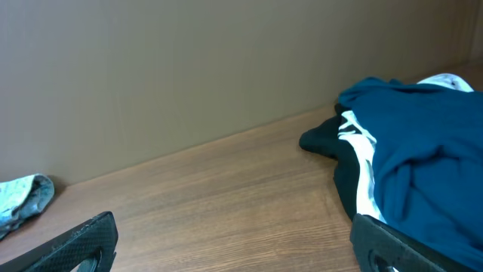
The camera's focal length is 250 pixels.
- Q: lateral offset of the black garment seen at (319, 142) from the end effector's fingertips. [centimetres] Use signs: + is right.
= 14.1
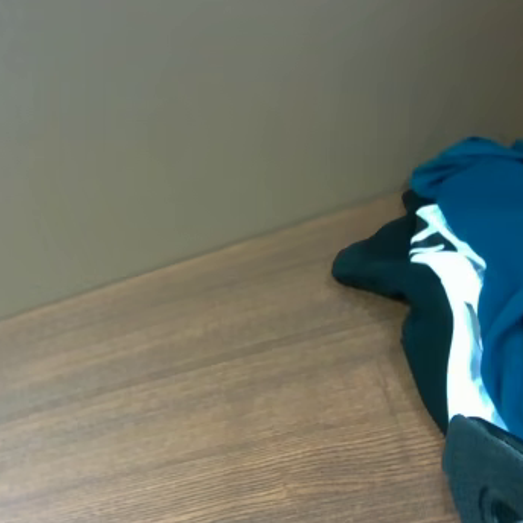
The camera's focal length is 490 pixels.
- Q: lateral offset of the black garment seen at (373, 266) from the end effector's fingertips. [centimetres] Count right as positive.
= 13.6
